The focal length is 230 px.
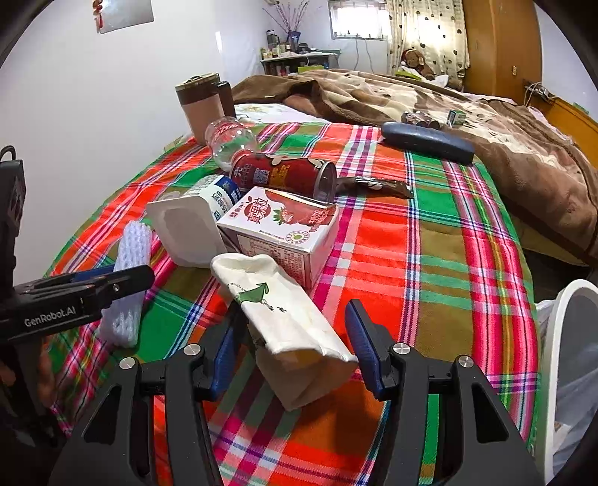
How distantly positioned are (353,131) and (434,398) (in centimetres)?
36.2

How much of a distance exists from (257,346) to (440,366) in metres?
0.09

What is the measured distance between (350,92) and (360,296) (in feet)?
3.01

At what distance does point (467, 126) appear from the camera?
548 millimetres

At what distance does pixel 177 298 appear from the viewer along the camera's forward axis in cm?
15.3

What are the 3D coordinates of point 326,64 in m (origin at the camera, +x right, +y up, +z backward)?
(0.314, 1.747, -1.671)

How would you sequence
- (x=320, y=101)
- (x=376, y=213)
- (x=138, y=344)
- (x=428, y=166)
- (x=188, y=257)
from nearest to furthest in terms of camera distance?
(x=138, y=344)
(x=188, y=257)
(x=376, y=213)
(x=428, y=166)
(x=320, y=101)

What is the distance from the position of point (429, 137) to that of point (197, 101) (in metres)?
0.38

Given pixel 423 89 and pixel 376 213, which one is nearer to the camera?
pixel 376 213

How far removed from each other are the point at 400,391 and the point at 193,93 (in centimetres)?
44.6

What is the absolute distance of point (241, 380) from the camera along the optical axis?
0.363ft

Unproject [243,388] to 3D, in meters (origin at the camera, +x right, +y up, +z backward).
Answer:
(-0.027, -0.077, -0.108)

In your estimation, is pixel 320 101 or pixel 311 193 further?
pixel 320 101

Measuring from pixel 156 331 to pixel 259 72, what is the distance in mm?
2468

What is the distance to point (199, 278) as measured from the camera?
0.539 ft

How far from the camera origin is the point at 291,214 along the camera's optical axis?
0.492ft

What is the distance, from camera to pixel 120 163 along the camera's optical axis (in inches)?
35.85

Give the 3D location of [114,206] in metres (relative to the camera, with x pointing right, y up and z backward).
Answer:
(-0.276, 0.064, -0.275)

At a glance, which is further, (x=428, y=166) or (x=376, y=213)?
(x=428, y=166)

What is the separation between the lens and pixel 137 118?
90.3cm

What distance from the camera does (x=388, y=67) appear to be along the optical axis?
5.467 feet

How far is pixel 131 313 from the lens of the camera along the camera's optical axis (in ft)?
0.43

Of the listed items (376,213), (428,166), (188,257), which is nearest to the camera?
(188,257)
